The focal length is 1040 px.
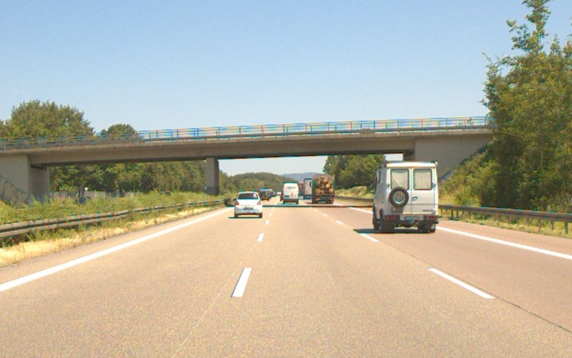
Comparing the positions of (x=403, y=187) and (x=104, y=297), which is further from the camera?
(x=403, y=187)

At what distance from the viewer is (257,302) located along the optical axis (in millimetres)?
14646

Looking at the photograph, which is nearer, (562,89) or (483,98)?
(562,89)

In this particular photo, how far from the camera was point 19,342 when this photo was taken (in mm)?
10699

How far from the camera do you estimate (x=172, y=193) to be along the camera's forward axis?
74473 millimetres

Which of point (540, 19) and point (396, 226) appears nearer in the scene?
point (396, 226)

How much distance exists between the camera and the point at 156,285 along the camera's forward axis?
1722 centimetres

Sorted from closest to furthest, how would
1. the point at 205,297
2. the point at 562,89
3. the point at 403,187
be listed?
the point at 205,297 < the point at 403,187 < the point at 562,89

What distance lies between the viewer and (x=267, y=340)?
10625 millimetres

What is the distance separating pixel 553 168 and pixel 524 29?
759 cm

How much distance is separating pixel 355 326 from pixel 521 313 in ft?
7.96

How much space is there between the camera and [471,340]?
10.8m

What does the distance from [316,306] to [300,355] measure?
408 cm

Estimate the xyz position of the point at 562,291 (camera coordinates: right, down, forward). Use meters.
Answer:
(4.29, 1.66, 16.12)

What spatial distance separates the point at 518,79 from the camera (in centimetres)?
5708

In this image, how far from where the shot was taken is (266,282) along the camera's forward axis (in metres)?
17.8

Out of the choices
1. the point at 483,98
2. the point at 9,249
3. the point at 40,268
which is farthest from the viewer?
the point at 483,98

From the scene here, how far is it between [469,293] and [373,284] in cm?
201

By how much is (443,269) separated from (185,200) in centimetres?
5521

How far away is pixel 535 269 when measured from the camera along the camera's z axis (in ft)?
66.3

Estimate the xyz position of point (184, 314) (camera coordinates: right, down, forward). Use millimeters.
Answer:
(-1272, 1628, 13105)

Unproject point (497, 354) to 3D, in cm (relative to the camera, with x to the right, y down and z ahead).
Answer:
(204, 161, 1000)

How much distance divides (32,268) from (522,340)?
13053mm
